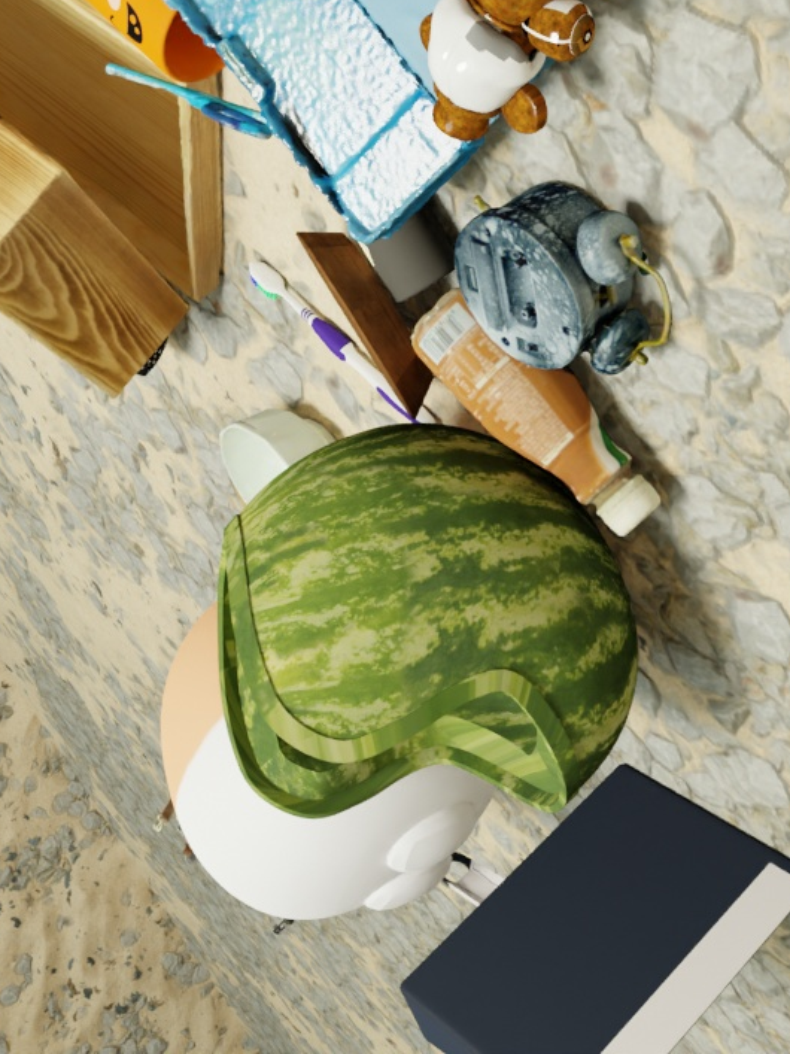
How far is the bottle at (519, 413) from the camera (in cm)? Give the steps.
Opposite edges: (422, 317), (658, 506)
Physical span ~ 17.1 cm
Span in pixels = sqrt((658 - 422)**2 + (506 - 317)**2) = 302 px
Focal length ~ 1370 px
Depth = focal length * physical span / span in pixels = 1370 * 17.1 / 302 = 77.6 cm
